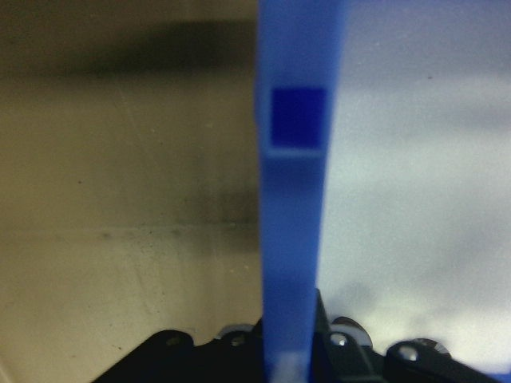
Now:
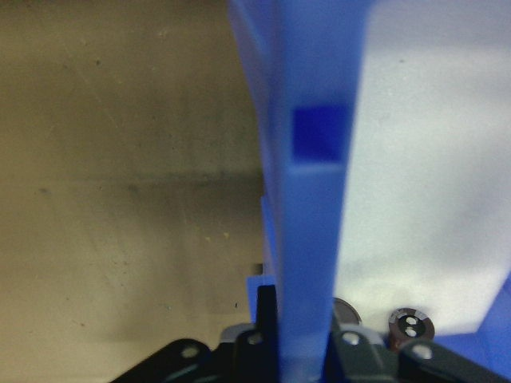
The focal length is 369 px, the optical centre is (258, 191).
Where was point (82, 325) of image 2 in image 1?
[120, 348]
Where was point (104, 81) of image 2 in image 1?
[164, 155]
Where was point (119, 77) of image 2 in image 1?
[175, 152]
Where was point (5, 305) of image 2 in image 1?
[56, 332]
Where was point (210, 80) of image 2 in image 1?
[242, 153]
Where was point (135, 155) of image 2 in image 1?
[180, 207]
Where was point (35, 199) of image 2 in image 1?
[97, 242]
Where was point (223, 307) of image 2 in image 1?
hidden
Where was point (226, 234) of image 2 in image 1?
[247, 267]
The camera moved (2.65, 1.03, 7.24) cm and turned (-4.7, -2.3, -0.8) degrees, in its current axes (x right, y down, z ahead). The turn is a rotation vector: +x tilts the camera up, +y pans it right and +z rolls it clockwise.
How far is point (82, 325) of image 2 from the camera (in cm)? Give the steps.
Same point in image 1: (120, 348)
Lens distortion: small
With the camera's turn undone = (120, 348) rotated by (4.7, 2.3, 0.8) degrees = (139, 310)
Parallax in x = 139 - 82 = 57 px
Pixels from centre = 139 - 258 = -119 px
Depth = (focal length * move right - pixels from centre * move ahead) / parallax = (369 * 2.65 - (-119) * 7.24) / 57 = (977.85 - (-861.56)) / 57 = 1839.41 / 57 = 32.3 cm
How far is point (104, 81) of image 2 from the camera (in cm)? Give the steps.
Same point in image 1: (164, 155)
Lens distortion: small
With the camera's turn undone = (164, 155) rotated by (4.7, 2.3, 0.8) degrees = (179, 123)
Parallax in x = 179 - 104 = 75 px
Pixels from centre = 179 - 258 = -79 px
Depth = (focal length * move right - pixels from centre * move ahead) / parallax = (369 * 2.65 - (-79) * 7.24) / 75 = (977.85 - (-571.96)) / 75 = 1549.81 / 75 = 20.7 cm
